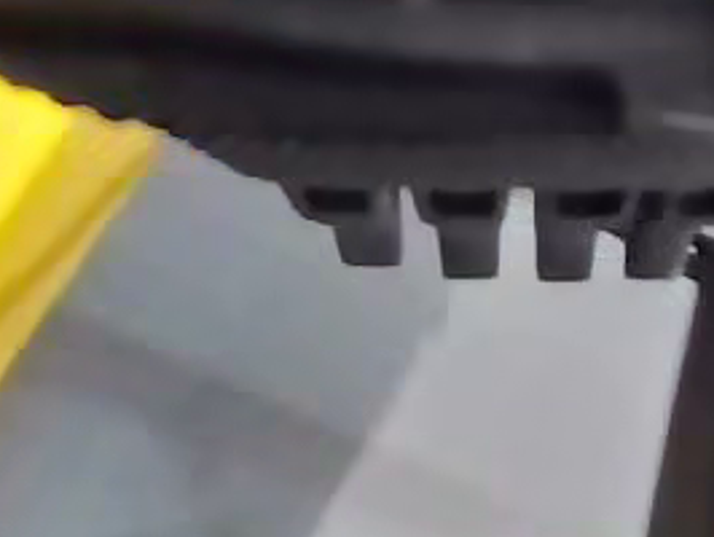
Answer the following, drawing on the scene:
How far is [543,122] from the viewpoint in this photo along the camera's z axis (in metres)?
0.057

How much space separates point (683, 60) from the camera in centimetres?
4.9

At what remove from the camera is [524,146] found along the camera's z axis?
0.202 ft

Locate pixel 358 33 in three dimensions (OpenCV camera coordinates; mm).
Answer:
(0, -15, 54)

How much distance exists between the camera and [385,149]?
6.7 centimetres

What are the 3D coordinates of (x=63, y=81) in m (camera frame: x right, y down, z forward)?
(-0.021, -0.013, 0.067)

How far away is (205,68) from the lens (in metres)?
0.060

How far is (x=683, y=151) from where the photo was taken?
58 mm

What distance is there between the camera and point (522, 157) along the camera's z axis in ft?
0.212

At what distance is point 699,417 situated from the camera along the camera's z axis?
0.056 meters

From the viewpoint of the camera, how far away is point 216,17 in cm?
5.5
